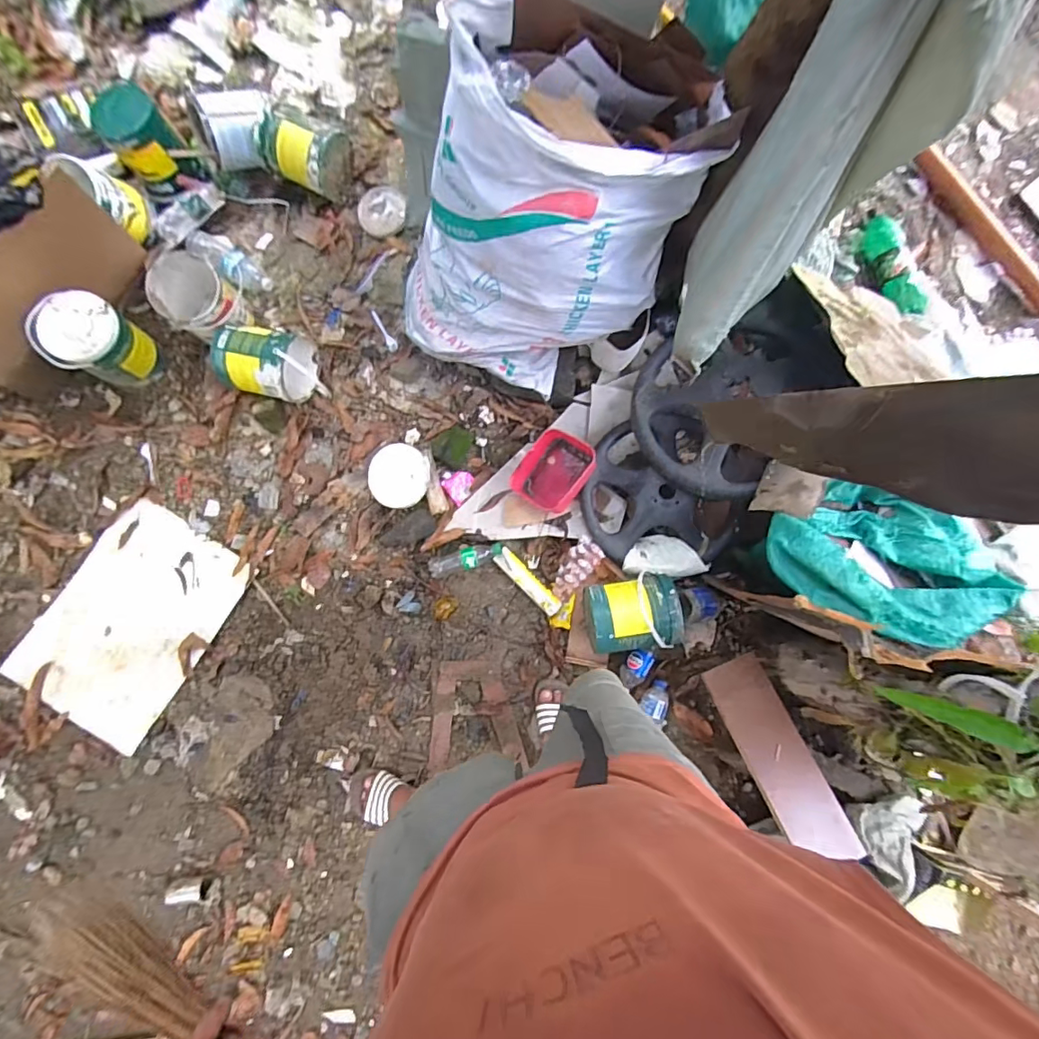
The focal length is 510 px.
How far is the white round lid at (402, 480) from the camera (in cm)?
139.6
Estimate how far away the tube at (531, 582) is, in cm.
135.8
